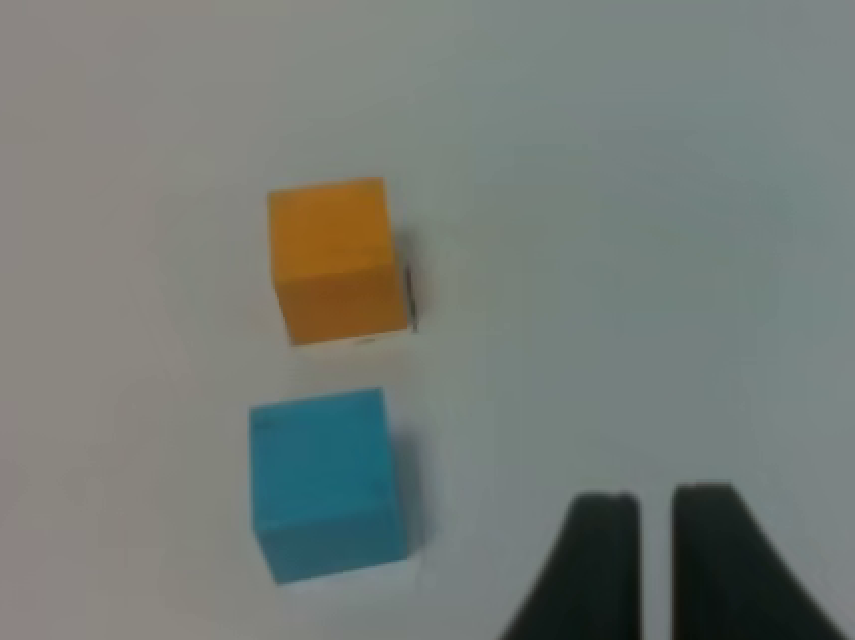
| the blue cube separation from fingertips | 257 millimetres |
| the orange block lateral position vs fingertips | left: 85 millimetres |
